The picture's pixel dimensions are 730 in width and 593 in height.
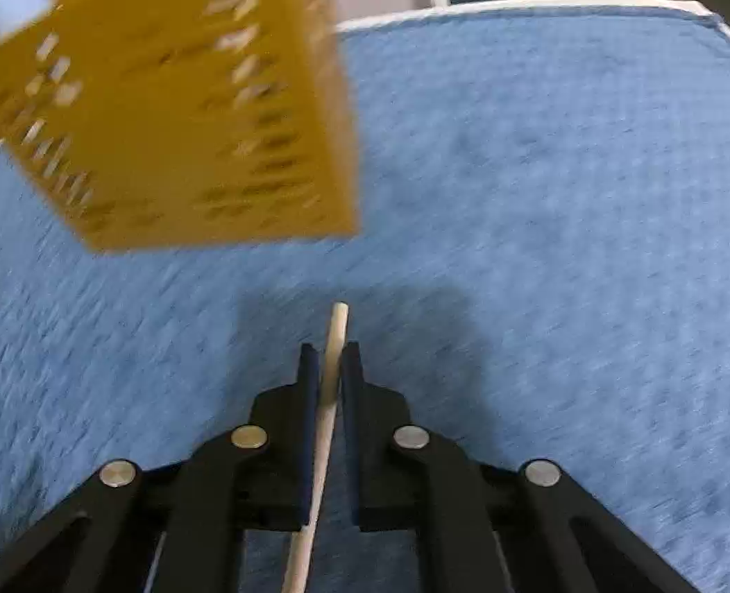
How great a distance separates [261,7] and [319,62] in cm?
3.4

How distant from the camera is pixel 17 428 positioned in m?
0.148

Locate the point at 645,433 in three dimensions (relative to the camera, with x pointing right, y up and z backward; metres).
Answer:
(0.098, -0.051, -0.120)

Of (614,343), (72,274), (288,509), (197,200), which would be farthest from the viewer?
(72,274)

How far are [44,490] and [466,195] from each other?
0.757 ft

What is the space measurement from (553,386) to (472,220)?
7.7 cm

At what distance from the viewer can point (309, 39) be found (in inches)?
4.33

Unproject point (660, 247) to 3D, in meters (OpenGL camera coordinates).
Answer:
(0.131, 0.016, -0.154)

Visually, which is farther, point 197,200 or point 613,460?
point 197,200

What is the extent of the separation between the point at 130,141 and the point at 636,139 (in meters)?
0.245

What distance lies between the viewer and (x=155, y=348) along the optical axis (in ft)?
0.539

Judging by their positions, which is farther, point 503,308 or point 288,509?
point 503,308

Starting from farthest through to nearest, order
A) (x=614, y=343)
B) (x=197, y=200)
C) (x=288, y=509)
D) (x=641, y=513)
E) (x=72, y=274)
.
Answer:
(x=72, y=274)
(x=197, y=200)
(x=614, y=343)
(x=641, y=513)
(x=288, y=509)

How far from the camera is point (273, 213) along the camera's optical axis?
16.7cm

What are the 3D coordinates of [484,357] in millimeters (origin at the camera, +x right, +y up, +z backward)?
(42, -22, -146)

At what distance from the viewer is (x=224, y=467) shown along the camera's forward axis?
0.072m

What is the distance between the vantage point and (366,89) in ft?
0.776

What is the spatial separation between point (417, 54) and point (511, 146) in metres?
0.110

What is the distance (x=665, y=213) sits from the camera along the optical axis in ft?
0.533

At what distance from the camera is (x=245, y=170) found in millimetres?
146

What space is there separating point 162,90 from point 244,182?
48 mm

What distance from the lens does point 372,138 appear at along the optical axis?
21.2 centimetres

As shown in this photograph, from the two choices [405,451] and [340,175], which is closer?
[405,451]
